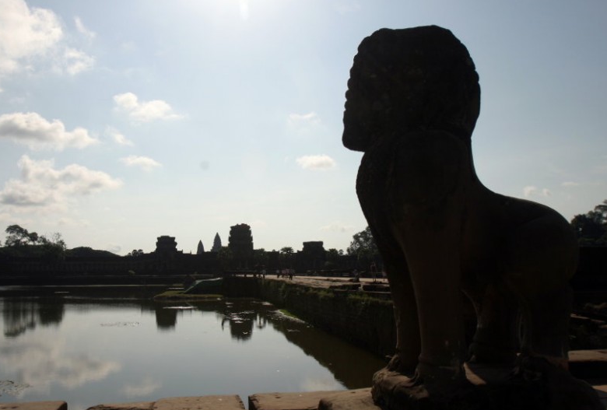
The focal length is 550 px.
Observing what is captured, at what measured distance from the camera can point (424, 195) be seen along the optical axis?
2.53 meters

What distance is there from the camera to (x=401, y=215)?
2.57 metres

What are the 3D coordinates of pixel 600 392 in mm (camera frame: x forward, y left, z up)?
(3385, -1756, -1114)

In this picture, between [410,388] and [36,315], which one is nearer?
[410,388]

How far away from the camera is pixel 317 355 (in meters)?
11.3

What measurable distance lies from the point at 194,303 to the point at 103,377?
17491 mm

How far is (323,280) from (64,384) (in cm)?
1748

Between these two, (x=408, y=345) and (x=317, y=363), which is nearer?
(x=408, y=345)

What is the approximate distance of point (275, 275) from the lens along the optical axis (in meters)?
40.0

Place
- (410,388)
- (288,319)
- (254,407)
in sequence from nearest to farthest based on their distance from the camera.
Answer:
(410,388) < (254,407) < (288,319)

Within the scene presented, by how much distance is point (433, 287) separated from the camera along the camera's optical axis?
256 centimetres

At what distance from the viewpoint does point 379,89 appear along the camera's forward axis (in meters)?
2.81

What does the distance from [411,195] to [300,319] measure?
16409 mm

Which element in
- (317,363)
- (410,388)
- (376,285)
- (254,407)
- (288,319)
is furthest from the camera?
(288,319)

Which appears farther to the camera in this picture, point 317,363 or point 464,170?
point 317,363

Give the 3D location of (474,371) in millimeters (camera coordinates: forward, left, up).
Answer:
(2923, -885, -866)

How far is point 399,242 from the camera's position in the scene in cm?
268

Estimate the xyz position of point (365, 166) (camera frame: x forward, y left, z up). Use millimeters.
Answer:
(2810, -309, 190)

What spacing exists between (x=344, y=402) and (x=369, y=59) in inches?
69.1

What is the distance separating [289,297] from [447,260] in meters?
19.6

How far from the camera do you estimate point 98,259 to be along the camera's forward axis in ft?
182

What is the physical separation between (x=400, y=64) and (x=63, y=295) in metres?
33.1

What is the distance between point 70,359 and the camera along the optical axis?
10.5 meters
